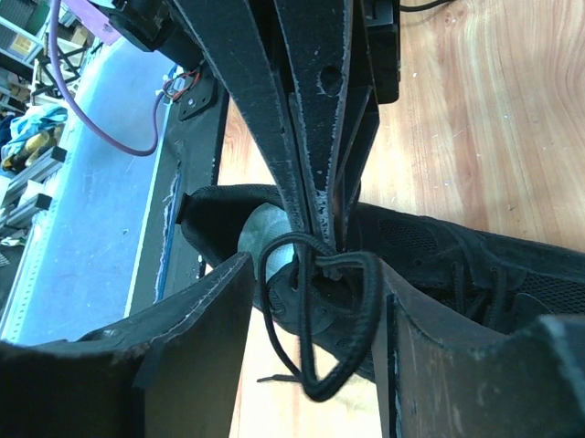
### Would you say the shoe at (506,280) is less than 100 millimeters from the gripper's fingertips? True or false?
true

